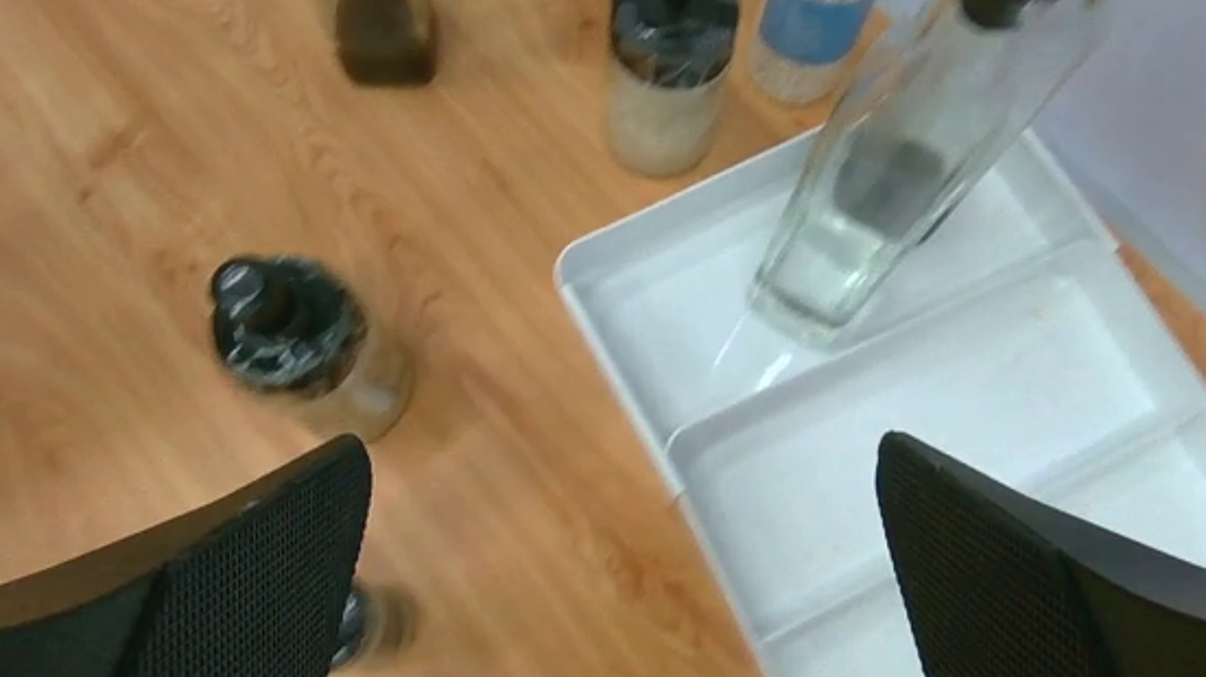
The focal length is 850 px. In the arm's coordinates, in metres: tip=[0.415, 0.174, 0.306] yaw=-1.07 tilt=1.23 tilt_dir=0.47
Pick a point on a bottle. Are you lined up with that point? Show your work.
Bottle: pixel (885, 153)
Spot straight below the gripper: (584, 594)
Gap right in the picture ≈ 0.099 m
Gap up in the picture ≈ 0.136 m
Picture right, in the arm's axes = (cos(yaw), sin(yaw)) = (cos(-1.07), sin(-1.07)) = (0.480, -0.877)
Picture up, in the arm's axes = (-sin(yaw), cos(yaw)) = (0.877, 0.480)
Move = gap right · picture right + gap up · picture up = 0.099 · (0.480, -0.877) + 0.136 · (0.877, 0.480) = (0.167, -0.022) m
Target = tip + move = (0.415, 0.174) + (0.167, -0.022) = (0.582, 0.152) m
Length of the move = √(0.167² + (-0.022)²) = 0.168 m
Lined up (within 0.02 m)? 0.168 ≥ 0.02, so no
